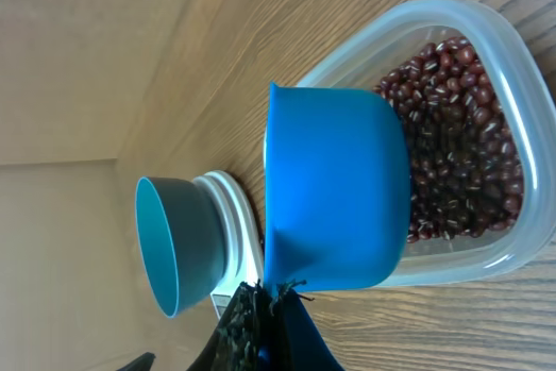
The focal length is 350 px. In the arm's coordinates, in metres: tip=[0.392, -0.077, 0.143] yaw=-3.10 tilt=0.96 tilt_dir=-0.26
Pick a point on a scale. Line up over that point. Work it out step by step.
Scale: at (243, 260)
Where the gripper would land: (465, 230)
Error right in the picture: about -0.252 m
Error up in the picture: about -0.113 m
Picture right, in the arm's axes = (cos(yaw), sin(yaw)) = (cos(-3.10), sin(-3.10)) = (-0.999, -0.042)
Picture up, in the arm's axes = (-sin(yaw), cos(yaw)) = (0.042, -0.999)
Move = error right * picture right + error up * picture up = -0.252 * (-0.999, -0.042) + (-0.113) * (0.042, -0.999) = (0.247, 0.123) m
New position = tip + move = (0.392, -0.077) + (0.247, 0.123) = (0.639, 0.046) m
Distance to move = sqrt(0.247^2 + 0.123^2) = 0.276 m
Lined up to begin with (within 0.02 m)? 0.276 >= 0.02, so no
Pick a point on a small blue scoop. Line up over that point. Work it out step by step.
Small blue scoop: at (338, 183)
Where the gripper would land: (465, 230)
Error right in the picture: about -0.006 m
Error up in the picture: about 0.030 m
Picture right, in the arm's axes = (cos(yaw), sin(yaw)) = (cos(-3.10), sin(-3.10)) = (-0.999, -0.042)
Picture up, in the arm's axes = (-sin(yaw), cos(yaw)) = (0.042, -0.999)
Move = error right * picture right + error up * picture up = -0.006 * (-0.999, -0.042) + 0.030 * (0.042, -0.999) = (0.007, -0.030) m
New position = tip + move = (0.392, -0.077) + (0.007, -0.030) = (0.399, -0.107) m
Distance to move = sqrt(0.007^2 + (-0.030)^2) = 0.031 m
Lined up to begin with (within 0.02 m)? 0.031 >= 0.02, so no
